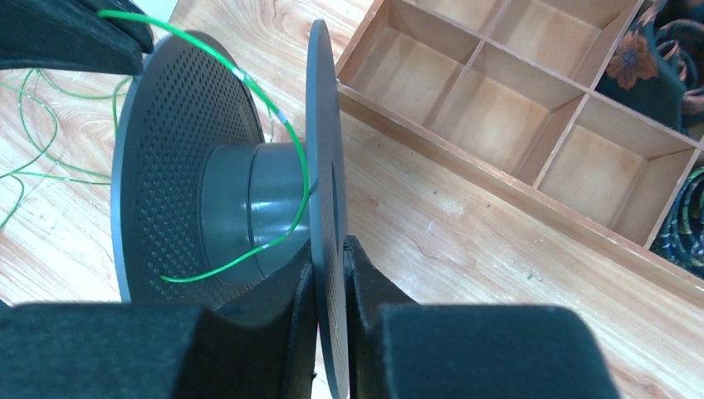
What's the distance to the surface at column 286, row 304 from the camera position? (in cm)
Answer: 7.7 cm
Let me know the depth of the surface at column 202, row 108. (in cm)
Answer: 15.2 cm
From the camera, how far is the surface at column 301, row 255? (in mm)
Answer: 117 mm
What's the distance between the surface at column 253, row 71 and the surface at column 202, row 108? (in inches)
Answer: 7.7 in
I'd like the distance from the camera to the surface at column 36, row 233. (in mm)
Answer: 328 mm
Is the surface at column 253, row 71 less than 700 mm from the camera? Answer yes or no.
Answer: yes
